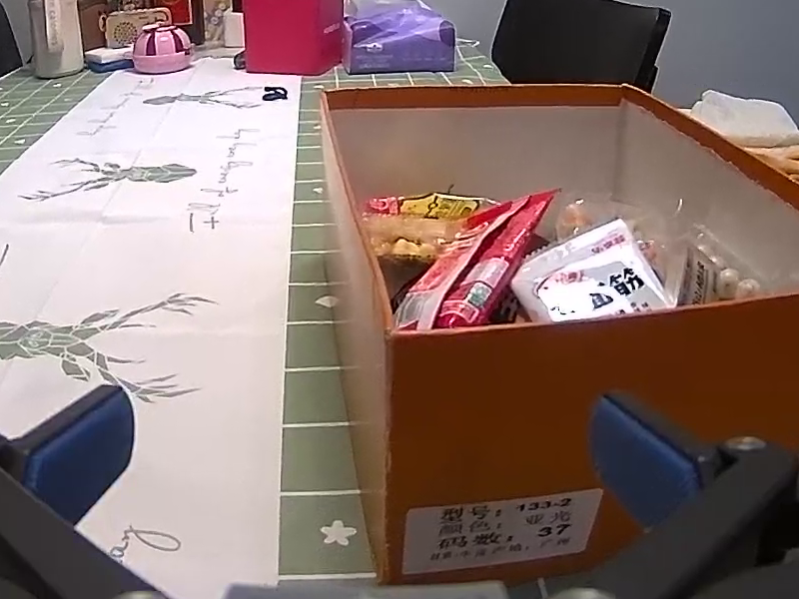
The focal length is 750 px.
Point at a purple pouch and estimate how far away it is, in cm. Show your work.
Position in the image: (396, 33)
Endpoints: (347, 33), (454, 33)
Size in pixels = 454 - 347 = 107 px
Real size ≈ 14.9 cm
Depth = focal length × real size / size in pixels = 750 × 14.9 / 107 = 104.4 cm
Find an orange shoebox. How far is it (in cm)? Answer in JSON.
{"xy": [467, 425], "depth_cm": 21.8}
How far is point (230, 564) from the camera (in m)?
0.261
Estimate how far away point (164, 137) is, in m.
0.772
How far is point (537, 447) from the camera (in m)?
0.224
